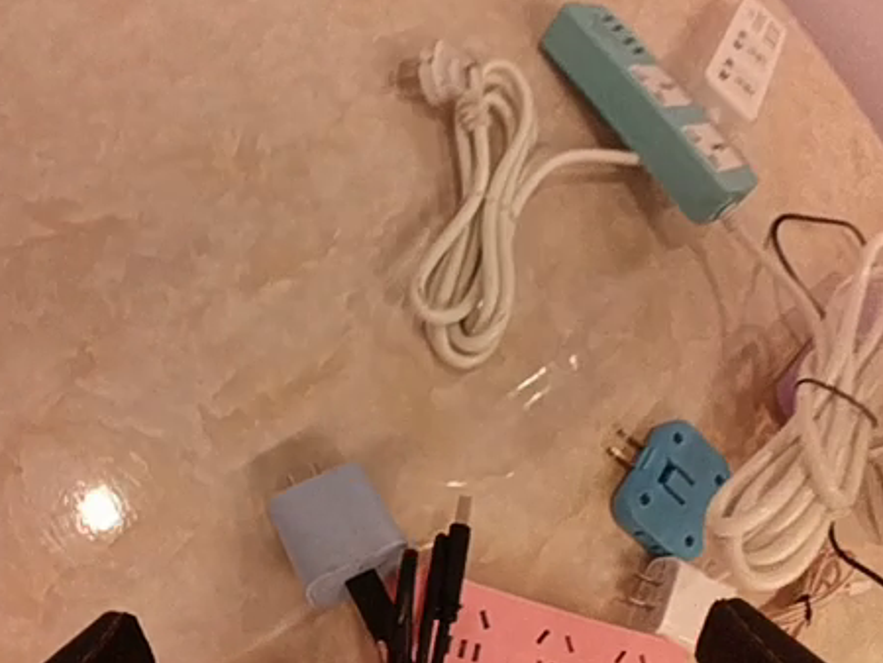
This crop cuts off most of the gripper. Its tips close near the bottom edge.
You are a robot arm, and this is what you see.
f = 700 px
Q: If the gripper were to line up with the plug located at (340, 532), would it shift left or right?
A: Left.
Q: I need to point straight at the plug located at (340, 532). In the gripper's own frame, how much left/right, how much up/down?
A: Left 2.8 centimetres; down 9.5 centimetres.
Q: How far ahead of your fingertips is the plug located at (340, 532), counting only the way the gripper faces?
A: 12.2 centimetres.
